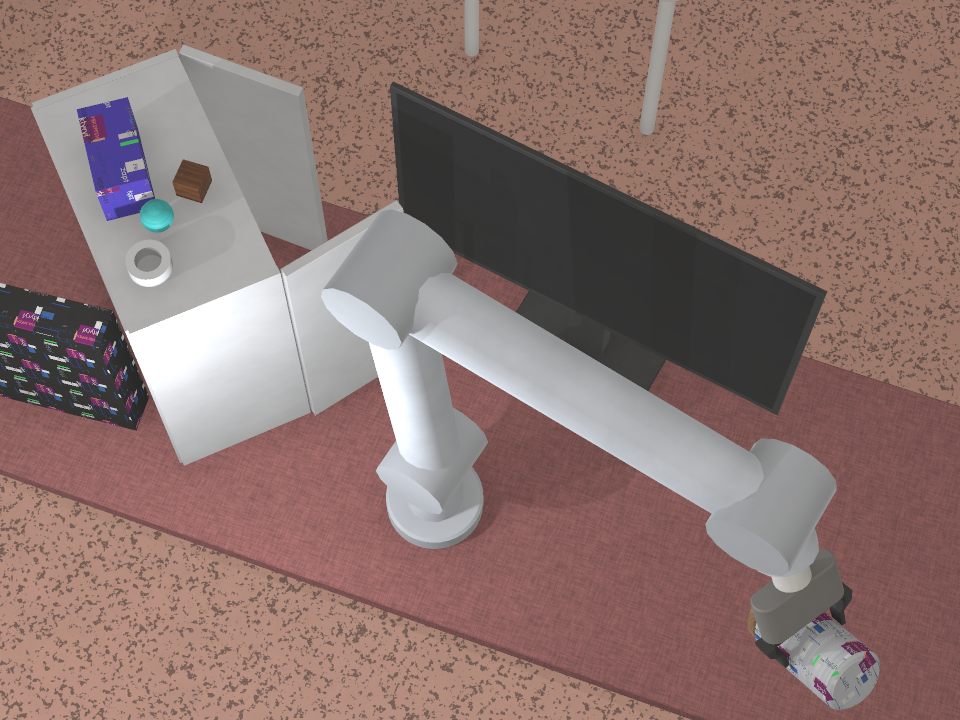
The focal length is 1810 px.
**How far does the camera sit from the jar located at (x=829, y=661)? Tell me briefly.**
2.01 m, roughly.

**i need the depth for point (x=279, y=417)
Tell me briefly.**
2.49 m from the camera.

**What distance separates the cube located at (x=192, y=181) from the camera? Tell me briefly.**
Estimated at 2.14 m.

**How far does the camera sit from the box located at (x=116, y=158)? Tell me briefly.**
About 2.11 m.

**From where this photo was taken, how far away is point (x=434, y=203)? Tell me briefly.**
About 2.38 m.

**If I drew a straight line from the cube located at (x=192, y=181) to the box located at (x=116, y=158), how long would it be? Tell me briefly.**
It's about 0.09 m.

**How distant is point (x=188, y=495) from the jar located at (x=829, y=661)? Tell me briefly.**
0.92 m

